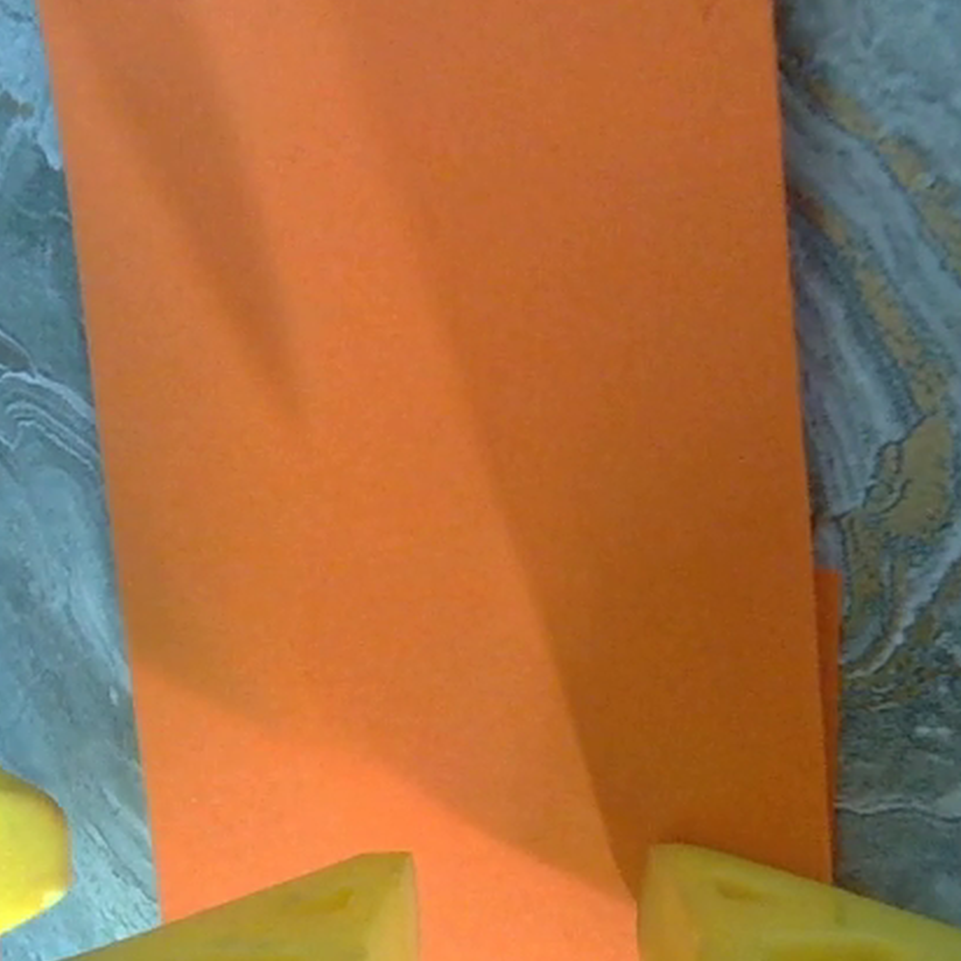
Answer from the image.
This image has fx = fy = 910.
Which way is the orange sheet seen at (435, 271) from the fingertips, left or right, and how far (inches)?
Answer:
Left 0.4 inches.
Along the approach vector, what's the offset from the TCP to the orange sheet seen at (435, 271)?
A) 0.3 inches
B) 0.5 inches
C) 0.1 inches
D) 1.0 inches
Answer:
D) 1.0 inches
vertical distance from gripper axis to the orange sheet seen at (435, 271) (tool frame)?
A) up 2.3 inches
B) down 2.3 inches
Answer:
A) up 2.3 inches
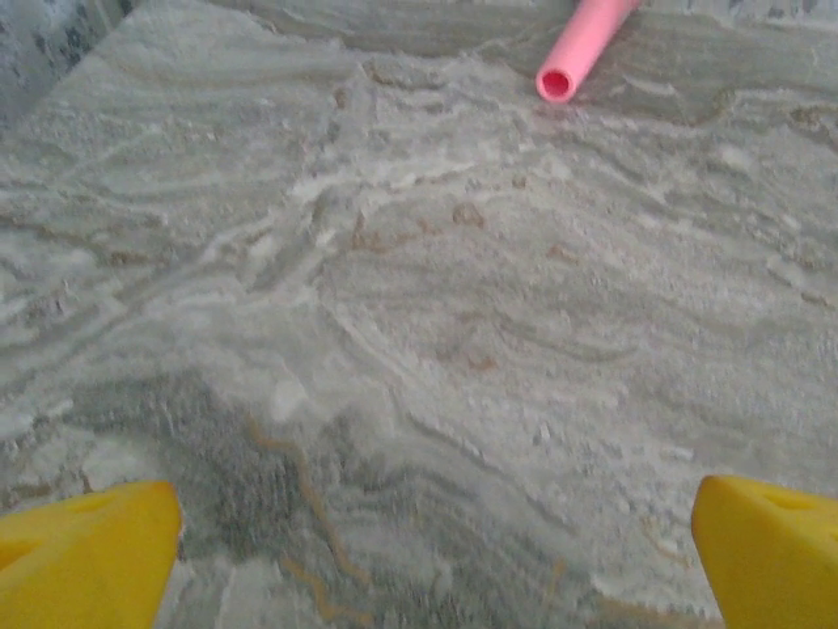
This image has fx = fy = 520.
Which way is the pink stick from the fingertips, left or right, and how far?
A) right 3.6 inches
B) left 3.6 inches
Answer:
A) right 3.6 inches
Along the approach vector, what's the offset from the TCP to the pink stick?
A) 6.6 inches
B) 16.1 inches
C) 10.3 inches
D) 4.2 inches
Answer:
C) 10.3 inches
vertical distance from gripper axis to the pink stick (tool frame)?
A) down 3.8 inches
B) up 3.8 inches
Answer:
B) up 3.8 inches
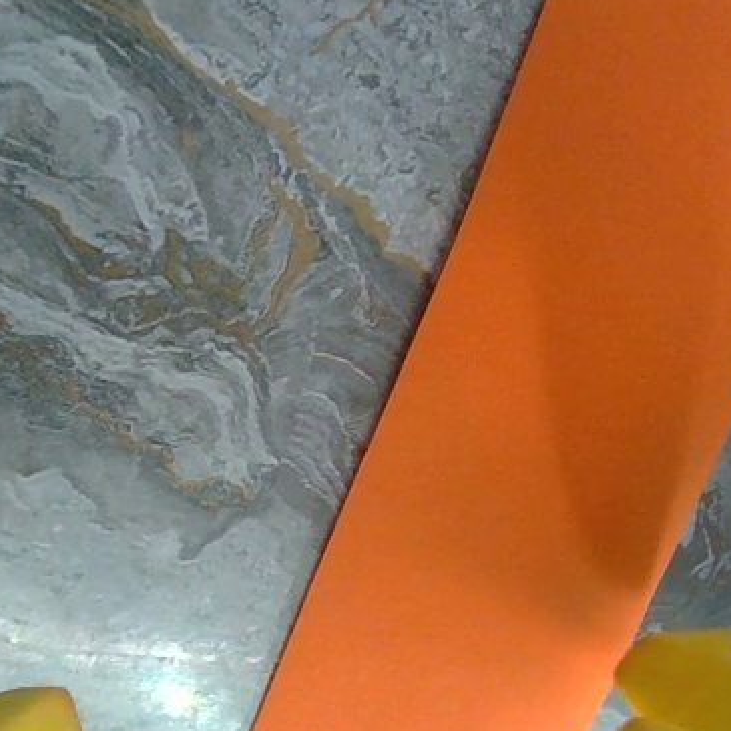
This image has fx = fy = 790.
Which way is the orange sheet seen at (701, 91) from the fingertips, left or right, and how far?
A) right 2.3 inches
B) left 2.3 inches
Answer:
A) right 2.3 inches
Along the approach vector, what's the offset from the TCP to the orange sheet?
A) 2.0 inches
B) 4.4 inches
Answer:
B) 4.4 inches
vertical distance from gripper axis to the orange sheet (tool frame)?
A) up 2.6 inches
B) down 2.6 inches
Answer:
A) up 2.6 inches
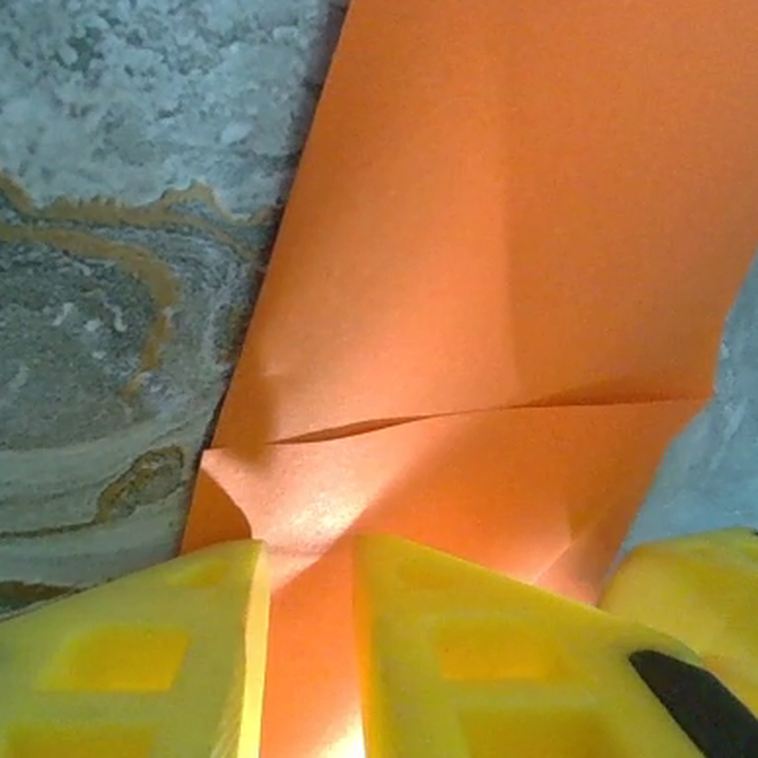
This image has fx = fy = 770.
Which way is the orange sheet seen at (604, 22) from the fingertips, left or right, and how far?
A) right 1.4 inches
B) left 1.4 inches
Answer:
A) right 1.4 inches
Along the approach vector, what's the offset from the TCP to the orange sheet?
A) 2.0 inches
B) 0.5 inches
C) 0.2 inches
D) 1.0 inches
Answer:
D) 1.0 inches
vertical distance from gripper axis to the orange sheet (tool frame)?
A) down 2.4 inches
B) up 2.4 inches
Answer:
B) up 2.4 inches
